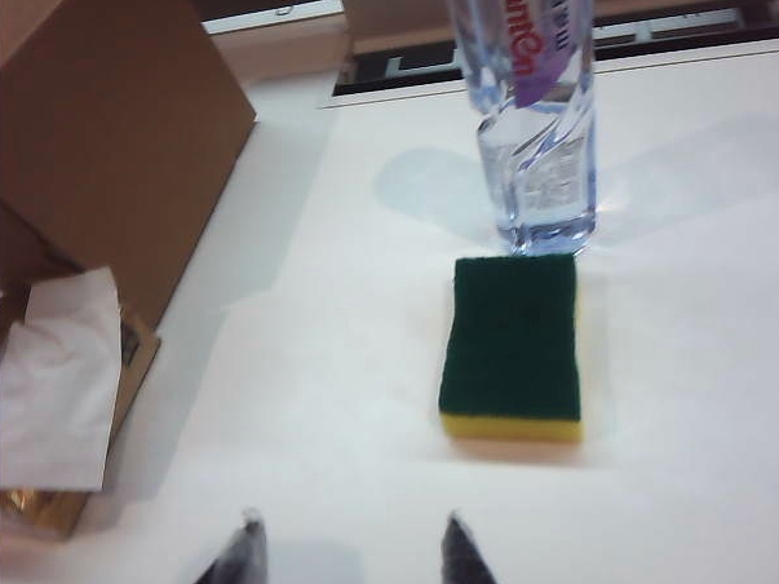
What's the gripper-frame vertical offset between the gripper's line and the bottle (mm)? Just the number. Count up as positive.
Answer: 45
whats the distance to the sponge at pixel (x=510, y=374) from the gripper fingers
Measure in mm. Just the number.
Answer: 208
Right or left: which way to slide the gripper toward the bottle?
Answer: right
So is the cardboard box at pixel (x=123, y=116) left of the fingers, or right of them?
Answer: left
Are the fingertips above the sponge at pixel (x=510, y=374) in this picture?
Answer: no
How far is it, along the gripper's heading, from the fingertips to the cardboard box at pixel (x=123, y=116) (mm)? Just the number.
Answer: 323
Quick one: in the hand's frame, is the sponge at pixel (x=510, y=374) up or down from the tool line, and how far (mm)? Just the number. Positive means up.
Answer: -106
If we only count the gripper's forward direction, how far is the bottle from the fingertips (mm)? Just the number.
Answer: 201
